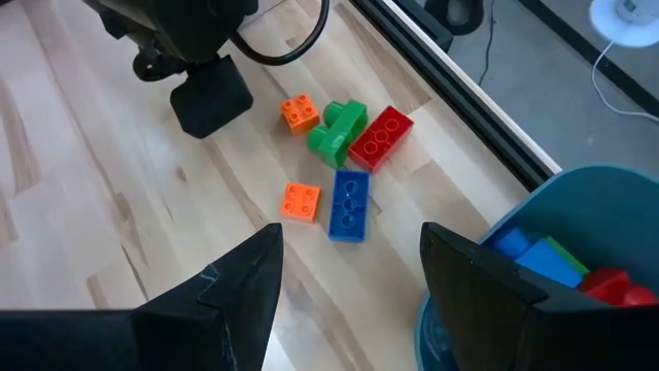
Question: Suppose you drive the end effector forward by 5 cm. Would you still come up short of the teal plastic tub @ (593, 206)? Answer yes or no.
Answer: yes

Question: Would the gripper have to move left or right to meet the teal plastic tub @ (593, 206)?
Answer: right

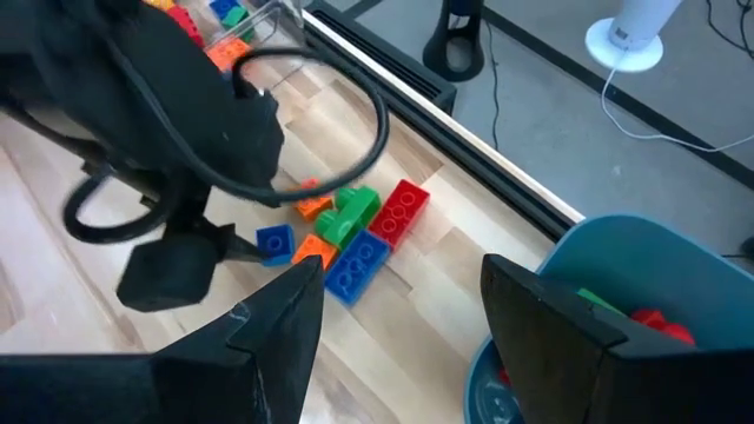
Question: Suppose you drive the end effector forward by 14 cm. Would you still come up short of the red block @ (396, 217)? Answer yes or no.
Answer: yes

